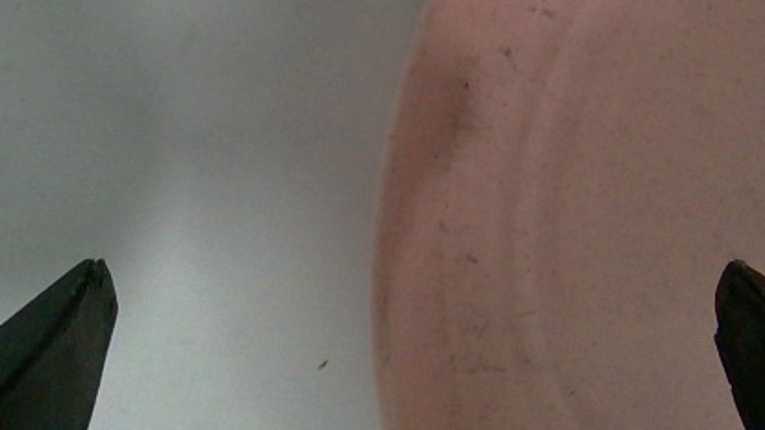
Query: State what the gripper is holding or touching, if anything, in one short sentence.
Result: The gripper's fingers are open and don't appear to be holding anything.
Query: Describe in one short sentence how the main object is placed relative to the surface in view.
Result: The pink, round-edged dish is on a pale grey surface.
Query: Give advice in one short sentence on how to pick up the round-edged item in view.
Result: Grip it firmly by the rim and keep it level as you lift.
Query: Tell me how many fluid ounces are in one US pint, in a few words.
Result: 16 US fluid ounces
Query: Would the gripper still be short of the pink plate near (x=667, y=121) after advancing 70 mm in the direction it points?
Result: No
